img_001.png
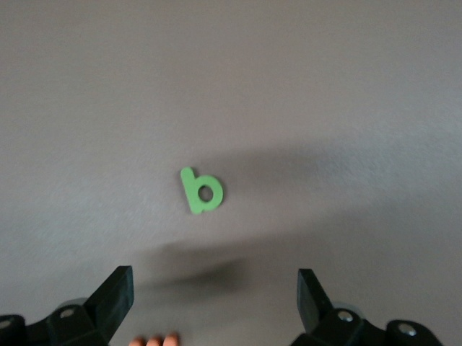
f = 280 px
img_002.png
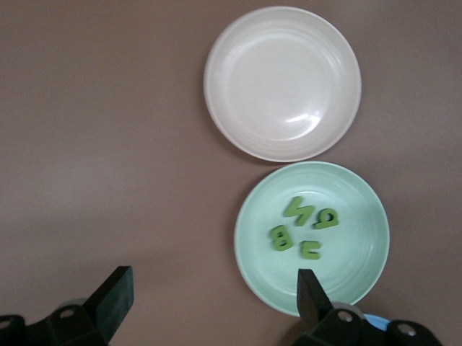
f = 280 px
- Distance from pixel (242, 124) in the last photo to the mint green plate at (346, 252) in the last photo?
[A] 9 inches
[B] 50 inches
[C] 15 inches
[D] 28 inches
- A
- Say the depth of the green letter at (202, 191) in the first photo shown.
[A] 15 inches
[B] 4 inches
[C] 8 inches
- C
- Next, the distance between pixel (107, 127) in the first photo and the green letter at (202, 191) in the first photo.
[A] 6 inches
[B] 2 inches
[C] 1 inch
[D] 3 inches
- D
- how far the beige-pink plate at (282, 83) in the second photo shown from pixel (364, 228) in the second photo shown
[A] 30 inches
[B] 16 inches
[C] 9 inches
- C
